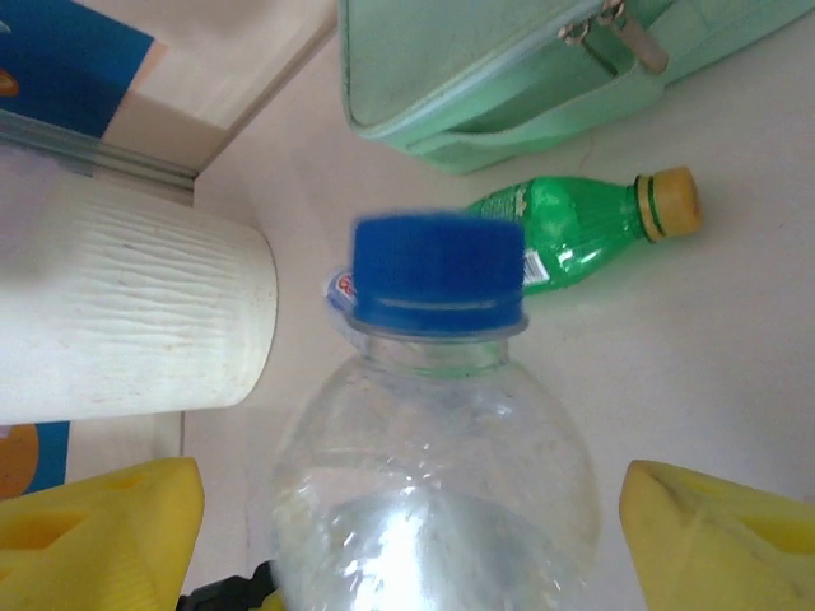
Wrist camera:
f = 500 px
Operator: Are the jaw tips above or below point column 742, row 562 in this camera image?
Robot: The jaw tips appear above point column 742, row 562 in the camera image.
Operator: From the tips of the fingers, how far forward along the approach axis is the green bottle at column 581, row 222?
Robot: 15.8cm ahead.
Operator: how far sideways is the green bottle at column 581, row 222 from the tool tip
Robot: 7.9cm right, more or less.
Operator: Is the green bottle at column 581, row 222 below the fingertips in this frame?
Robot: No.
